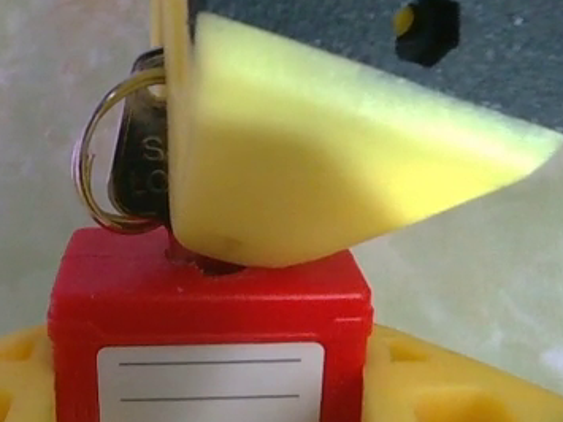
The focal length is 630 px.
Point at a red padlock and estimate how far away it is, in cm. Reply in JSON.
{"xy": [210, 360], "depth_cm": 7.2}
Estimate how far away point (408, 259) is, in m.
0.255
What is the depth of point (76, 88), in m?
0.335
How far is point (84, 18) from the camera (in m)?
0.361
